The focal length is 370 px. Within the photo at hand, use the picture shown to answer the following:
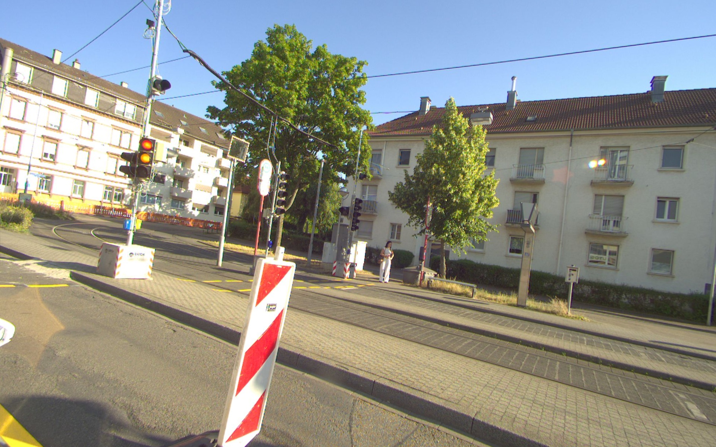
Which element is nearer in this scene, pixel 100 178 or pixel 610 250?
pixel 610 250

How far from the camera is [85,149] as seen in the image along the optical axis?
136ft

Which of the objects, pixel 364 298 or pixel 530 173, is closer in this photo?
pixel 364 298

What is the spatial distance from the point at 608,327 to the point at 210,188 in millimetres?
53527

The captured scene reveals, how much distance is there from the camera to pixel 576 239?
903 inches

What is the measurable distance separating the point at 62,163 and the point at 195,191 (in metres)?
15.9

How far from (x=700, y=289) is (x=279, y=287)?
22822mm

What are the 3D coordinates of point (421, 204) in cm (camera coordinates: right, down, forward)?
(259, -117, 1527)

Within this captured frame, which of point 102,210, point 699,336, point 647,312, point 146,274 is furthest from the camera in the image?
point 102,210

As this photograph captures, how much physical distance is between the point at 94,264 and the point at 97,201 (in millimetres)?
42276

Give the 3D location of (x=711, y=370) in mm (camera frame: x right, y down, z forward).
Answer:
(7401, 2775, 7746)

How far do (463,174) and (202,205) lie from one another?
48494mm

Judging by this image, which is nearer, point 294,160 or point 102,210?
point 294,160

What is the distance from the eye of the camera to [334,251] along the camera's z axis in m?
16.7

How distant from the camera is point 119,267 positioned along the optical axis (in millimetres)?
7182

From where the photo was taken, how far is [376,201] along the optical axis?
99.0 ft

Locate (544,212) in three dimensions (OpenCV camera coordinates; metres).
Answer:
(12.03, -1.34, 23.91)

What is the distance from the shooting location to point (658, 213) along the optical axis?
21.3m

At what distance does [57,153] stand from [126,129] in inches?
301

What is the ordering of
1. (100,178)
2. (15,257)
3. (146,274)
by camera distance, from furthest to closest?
(100,178)
(15,257)
(146,274)

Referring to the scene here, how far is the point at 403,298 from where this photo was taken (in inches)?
475

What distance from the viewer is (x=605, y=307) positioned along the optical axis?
730 inches

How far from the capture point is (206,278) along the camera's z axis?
9975mm
